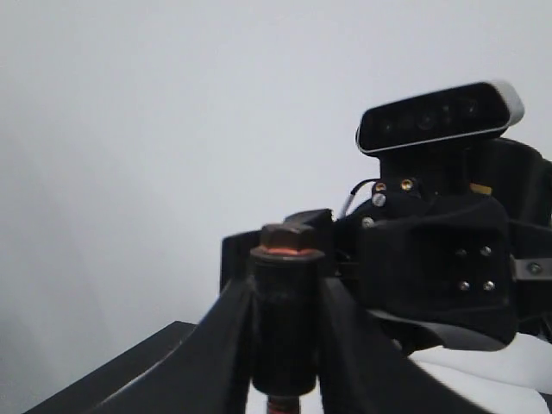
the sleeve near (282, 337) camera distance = 0.104 meters.
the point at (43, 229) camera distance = 0.925 meters.
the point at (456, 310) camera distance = 0.146 meters.
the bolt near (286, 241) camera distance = 0.113 meters.
